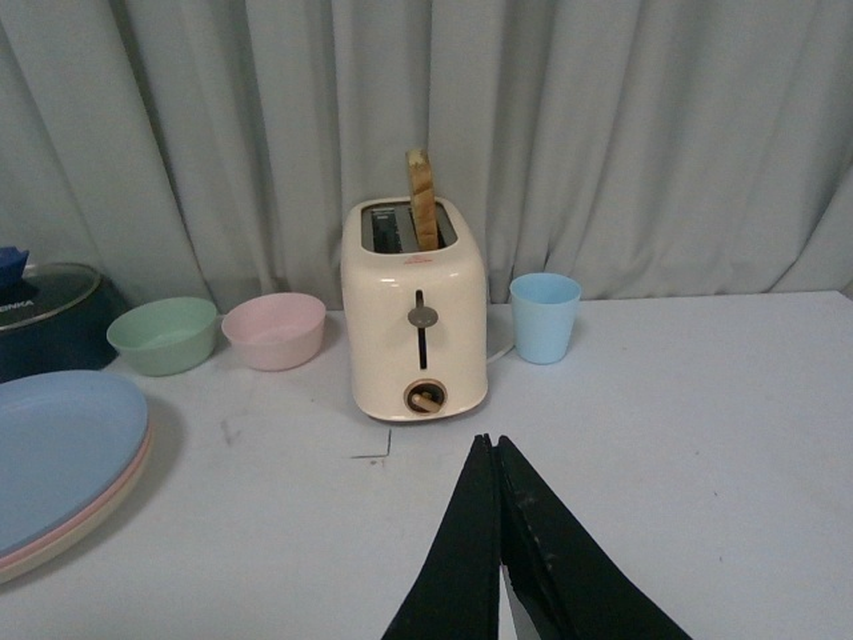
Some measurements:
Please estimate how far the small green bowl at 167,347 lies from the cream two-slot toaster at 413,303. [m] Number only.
0.302
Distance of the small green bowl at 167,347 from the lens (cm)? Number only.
57.1
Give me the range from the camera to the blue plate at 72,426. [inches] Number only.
19.9
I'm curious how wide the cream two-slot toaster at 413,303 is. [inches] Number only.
4.9
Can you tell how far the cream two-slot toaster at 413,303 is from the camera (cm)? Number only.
44.3
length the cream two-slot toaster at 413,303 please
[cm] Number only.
20.1
